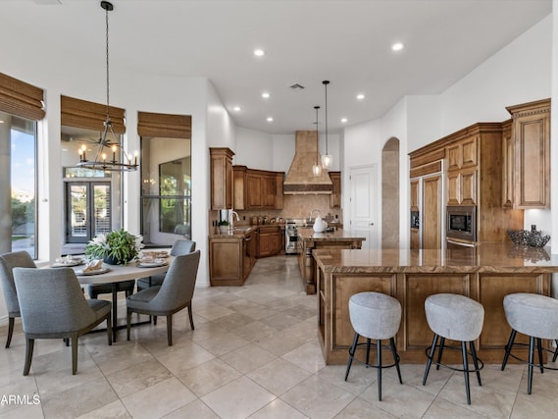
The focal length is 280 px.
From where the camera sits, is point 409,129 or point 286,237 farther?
point 286,237

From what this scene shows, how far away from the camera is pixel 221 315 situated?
11.9 feet

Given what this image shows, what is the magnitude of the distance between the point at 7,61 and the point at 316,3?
12.1ft

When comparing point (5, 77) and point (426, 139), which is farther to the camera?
point (426, 139)

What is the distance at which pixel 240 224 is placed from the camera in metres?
7.72

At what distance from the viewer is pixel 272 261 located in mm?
7215

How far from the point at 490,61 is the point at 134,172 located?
5685 mm

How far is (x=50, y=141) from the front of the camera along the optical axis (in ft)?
12.9

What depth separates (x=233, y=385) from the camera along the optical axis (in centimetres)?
220

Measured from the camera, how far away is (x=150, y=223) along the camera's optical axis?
4.98 m

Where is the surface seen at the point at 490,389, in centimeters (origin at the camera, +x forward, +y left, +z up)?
(209, -158, -134)

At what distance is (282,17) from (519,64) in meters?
3.06

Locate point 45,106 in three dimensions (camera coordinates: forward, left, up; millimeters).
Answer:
(3896, 3158, 1394)

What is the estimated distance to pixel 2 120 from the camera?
3570 mm

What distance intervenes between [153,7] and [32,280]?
2.92m

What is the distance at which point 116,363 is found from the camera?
8.24ft

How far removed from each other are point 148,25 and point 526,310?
466 cm

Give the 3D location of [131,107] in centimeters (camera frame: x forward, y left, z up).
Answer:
(468, 240, 167)

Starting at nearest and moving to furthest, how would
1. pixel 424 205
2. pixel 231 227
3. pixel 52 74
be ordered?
pixel 52 74
pixel 424 205
pixel 231 227

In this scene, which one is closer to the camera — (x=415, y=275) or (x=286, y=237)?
(x=415, y=275)

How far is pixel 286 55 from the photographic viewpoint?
4092 mm

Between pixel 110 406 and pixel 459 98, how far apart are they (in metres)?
6.03

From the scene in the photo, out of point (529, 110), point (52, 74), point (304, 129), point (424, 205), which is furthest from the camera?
point (304, 129)
